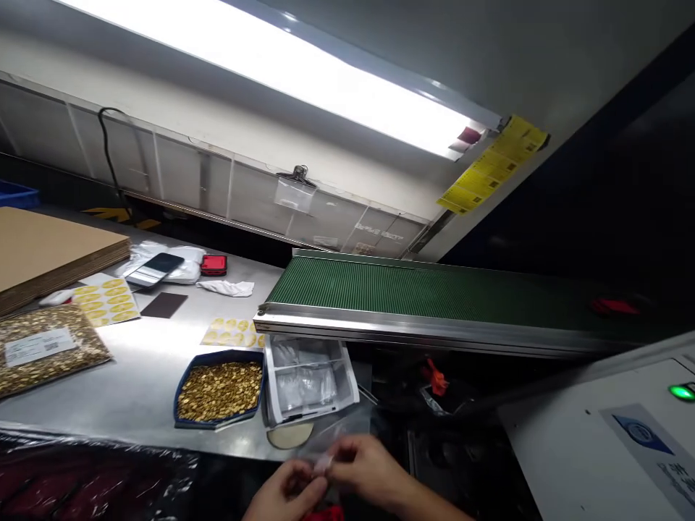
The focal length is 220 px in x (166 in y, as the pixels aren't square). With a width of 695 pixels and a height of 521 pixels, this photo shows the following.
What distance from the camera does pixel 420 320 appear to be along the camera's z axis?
553mm

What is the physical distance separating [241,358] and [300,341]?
161 millimetres

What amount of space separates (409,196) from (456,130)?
25.3 cm

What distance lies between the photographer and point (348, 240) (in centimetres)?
85.4

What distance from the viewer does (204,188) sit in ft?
2.486

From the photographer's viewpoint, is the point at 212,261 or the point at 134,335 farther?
the point at 212,261

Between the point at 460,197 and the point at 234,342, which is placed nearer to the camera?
the point at 460,197

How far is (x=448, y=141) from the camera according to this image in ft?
1.638

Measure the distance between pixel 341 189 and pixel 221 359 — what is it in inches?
26.99

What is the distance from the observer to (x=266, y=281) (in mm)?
898

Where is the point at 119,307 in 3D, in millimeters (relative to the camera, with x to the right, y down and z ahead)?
(-621, 169, 637)

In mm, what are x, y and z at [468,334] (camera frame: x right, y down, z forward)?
(308, 249, 558)

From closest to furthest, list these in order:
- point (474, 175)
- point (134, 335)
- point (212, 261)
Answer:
point (474, 175), point (134, 335), point (212, 261)

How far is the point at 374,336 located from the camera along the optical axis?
0.587 metres

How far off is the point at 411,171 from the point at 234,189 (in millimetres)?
565

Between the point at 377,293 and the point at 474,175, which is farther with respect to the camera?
the point at 377,293

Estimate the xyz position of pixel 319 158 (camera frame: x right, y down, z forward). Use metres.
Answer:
(-0.082, -0.396, 0.660)

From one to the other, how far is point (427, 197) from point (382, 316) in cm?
50.5

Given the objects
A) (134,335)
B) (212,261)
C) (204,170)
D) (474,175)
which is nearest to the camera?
(474,175)

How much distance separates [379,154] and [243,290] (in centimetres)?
73.0

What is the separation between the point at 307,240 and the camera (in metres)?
0.863

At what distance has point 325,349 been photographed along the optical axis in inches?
27.20

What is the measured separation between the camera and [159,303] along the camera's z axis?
0.685 metres
